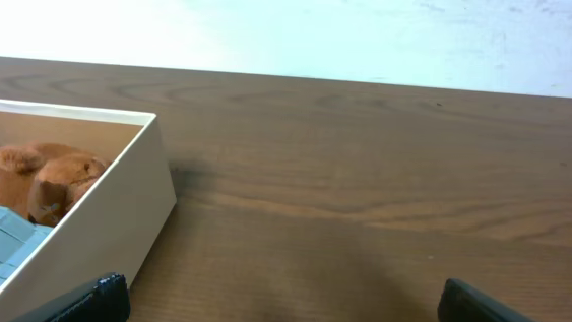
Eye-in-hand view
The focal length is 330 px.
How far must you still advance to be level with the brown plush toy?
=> About 0.150 metres along the axis.
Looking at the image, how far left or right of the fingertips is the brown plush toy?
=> Close to 0.174 metres left.
